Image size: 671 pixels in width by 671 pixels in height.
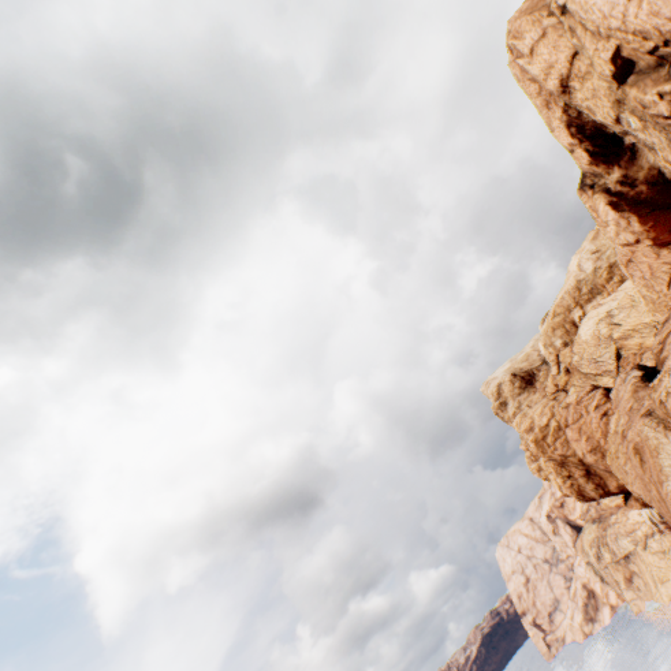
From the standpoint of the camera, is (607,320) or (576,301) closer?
(607,320)

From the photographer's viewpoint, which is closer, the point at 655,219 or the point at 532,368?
the point at 655,219

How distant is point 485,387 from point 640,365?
58930mm

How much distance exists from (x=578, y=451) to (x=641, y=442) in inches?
1584

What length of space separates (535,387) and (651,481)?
5160cm

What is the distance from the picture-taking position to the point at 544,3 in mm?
14911

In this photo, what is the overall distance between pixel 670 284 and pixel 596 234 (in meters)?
17.2

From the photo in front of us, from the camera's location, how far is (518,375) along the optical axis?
236 feet

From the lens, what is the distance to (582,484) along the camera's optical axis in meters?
59.1

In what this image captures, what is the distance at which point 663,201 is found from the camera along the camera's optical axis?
16292mm

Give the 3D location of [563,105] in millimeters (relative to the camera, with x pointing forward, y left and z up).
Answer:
(16468, -8824, 8675)

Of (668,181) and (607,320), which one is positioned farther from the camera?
(607,320)

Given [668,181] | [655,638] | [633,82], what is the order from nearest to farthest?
[633,82] → [668,181] → [655,638]

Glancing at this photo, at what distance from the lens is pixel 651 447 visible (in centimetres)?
2005

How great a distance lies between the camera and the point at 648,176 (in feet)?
53.6

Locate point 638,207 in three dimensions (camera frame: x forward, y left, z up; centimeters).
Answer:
(1641, -1138, 478)

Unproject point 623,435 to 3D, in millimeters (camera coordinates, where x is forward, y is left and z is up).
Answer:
(23036, -14868, -4926)

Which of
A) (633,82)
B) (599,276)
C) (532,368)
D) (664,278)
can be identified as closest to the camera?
(633,82)

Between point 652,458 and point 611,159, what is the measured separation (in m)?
13.2

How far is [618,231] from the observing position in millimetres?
16958

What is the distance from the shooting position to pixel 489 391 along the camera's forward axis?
76.2m

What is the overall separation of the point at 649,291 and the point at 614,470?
94.0 feet

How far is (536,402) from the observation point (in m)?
67.1
